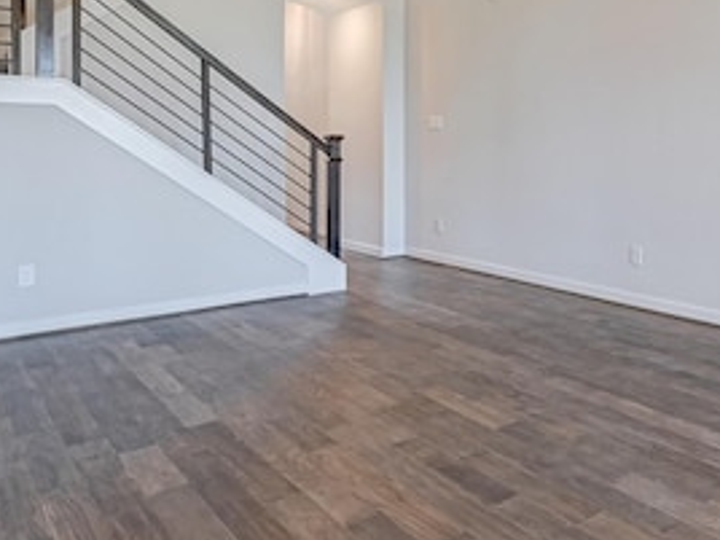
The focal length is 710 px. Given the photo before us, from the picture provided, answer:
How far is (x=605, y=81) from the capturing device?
4439 millimetres

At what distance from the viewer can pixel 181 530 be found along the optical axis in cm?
234

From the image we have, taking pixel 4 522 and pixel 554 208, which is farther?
pixel 554 208

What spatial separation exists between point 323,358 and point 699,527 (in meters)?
2.16

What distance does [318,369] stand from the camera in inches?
144

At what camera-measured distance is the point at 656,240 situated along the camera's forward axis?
4242 millimetres

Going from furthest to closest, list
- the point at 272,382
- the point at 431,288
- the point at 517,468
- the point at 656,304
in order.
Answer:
the point at 431,288, the point at 656,304, the point at 272,382, the point at 517,468

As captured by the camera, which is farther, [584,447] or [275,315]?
[275,315]

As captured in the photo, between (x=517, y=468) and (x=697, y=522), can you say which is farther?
(x=517, y=468)

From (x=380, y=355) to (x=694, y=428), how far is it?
1652 millimetres

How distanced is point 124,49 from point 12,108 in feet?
5.38

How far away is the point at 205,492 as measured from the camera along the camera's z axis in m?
2.54

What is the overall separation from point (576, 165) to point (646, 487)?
2.98 meters

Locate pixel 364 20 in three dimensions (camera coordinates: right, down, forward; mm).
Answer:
(69, -2434, 6825)

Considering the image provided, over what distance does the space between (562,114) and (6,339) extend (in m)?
3.55

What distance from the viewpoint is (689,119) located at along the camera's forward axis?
3.88 m

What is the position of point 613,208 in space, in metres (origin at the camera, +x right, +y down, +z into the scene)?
(1.71, -0.40, 4.53)

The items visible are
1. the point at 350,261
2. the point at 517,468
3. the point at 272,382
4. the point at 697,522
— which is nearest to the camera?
the point at 697,522

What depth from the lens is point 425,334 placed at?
4.14m

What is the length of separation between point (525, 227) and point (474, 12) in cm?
185

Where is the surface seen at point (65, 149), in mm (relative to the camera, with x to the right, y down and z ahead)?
(-1543, -718, 4438)

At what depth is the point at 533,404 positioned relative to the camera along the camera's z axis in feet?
9.87

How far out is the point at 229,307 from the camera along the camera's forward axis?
4.96 metres
